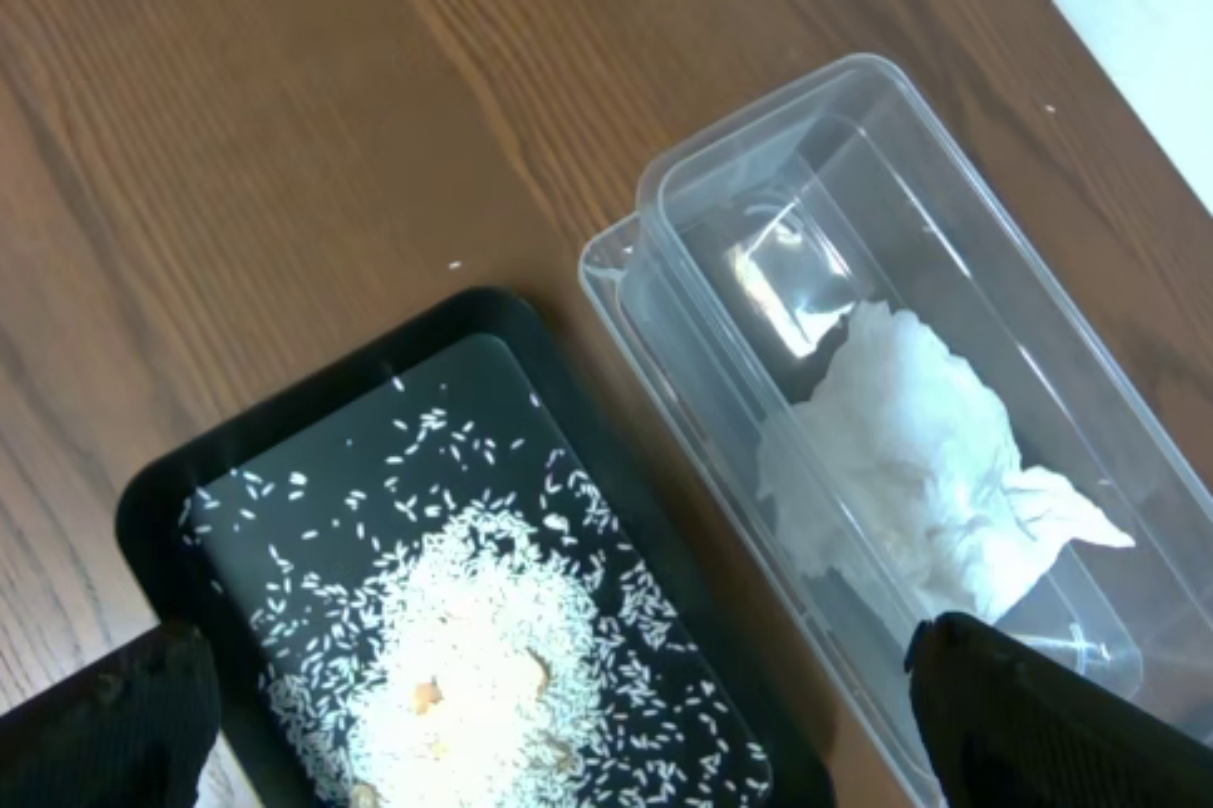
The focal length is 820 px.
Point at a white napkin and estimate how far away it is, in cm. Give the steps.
Position in the image: (968, 520)
Edges: (814, 392), (1014, 604)
Apparent span = sqrt((1014 - 814)^2 + (604 - 392)^2) = 291 px
Real span ≈ 12.9 cm
Depth = focal length * real span / apparent span = 820 * 12.9 / 291 = 36.4 cm
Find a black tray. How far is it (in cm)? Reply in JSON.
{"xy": [182, 563], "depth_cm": 33.6}
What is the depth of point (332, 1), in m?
0.414
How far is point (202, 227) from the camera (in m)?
0.376
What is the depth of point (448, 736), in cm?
33.8
